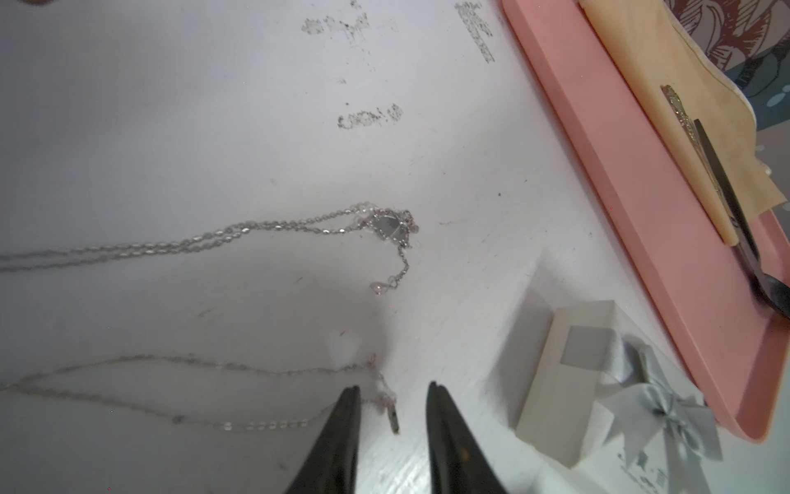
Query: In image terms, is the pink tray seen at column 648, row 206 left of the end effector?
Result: No.
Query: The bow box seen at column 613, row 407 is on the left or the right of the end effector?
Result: right
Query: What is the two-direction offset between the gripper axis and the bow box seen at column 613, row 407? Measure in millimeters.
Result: 92 right; 22 down
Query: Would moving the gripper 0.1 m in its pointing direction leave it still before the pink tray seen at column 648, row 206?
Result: Yes.
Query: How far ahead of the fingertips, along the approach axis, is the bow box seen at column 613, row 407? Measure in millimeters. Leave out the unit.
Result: 12
